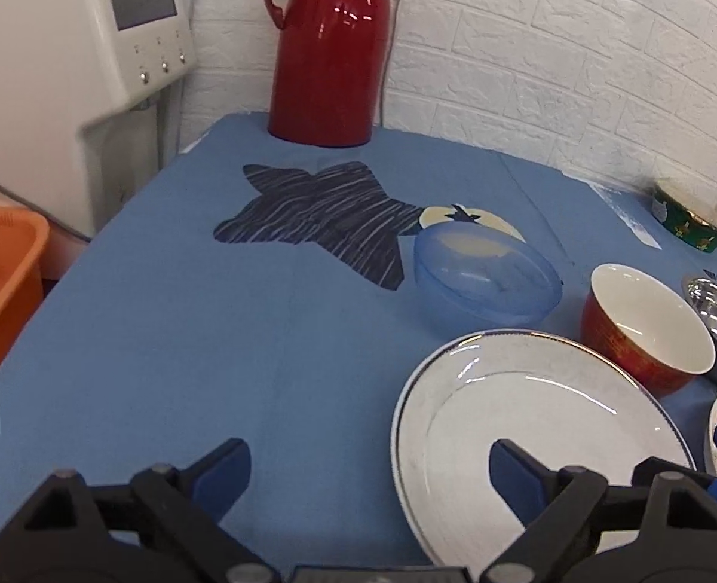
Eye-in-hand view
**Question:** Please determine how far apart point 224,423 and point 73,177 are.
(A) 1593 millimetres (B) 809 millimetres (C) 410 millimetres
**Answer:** (C) 410 millimetres

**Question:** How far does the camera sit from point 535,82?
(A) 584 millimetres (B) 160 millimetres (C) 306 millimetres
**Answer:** (A) 584 millimetres

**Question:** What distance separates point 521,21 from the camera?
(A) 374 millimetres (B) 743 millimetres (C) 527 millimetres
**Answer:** (C) 527 millimetres

